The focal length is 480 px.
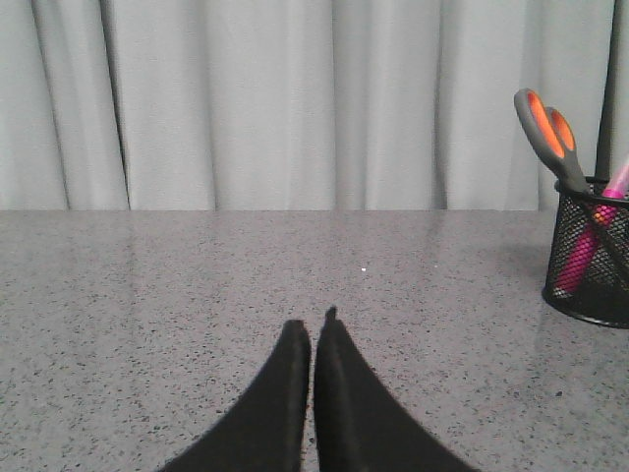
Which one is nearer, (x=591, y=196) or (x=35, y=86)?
(x=591, y=196)

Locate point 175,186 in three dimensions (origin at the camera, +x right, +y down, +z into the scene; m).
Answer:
(-0.177, -0.038, 0.616)

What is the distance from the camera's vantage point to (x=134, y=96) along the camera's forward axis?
22.73 inches

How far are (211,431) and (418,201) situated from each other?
61.7 cm

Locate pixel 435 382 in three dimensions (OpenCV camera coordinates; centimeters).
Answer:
(7.2, 9.9, 29.2)

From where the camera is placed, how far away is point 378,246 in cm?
51.9

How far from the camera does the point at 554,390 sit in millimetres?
286

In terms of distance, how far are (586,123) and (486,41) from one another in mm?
205

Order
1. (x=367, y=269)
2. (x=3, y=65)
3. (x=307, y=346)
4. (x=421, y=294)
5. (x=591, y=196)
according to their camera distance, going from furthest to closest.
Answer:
(x=3, y=65) > (x=367, y=269) > (x=421, y=294) > (x=591, y=196) > (x=307, y=346)

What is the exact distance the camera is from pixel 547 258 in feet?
1.647

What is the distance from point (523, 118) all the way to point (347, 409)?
36.3cm

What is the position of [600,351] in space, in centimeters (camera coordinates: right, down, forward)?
(19.1, 9.1, 32.9)

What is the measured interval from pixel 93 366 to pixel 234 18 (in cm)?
45.1

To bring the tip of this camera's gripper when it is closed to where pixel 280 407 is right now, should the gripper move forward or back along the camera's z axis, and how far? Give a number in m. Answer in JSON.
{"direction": "back", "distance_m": 0.041}

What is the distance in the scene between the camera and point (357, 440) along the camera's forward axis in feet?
0.221

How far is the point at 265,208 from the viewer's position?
65.8 cm

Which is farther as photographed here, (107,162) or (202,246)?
(107,162)

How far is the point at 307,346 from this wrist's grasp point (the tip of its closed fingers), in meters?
0.020

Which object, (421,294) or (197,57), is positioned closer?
(421,294)

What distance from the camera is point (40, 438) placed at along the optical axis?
24.2 centimetres

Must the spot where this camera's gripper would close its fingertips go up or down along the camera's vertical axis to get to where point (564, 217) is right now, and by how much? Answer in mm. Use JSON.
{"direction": "up", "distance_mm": 32}

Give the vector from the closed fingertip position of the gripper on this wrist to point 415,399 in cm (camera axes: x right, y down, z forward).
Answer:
(5.7, 7.0, 15.9)

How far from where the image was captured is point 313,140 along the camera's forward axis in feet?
2.003

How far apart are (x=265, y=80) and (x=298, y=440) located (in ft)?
1.917

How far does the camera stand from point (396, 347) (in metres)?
0.326

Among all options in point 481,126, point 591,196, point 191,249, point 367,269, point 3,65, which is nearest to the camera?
point 591,196

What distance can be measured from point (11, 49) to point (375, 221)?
46.4 centimetres
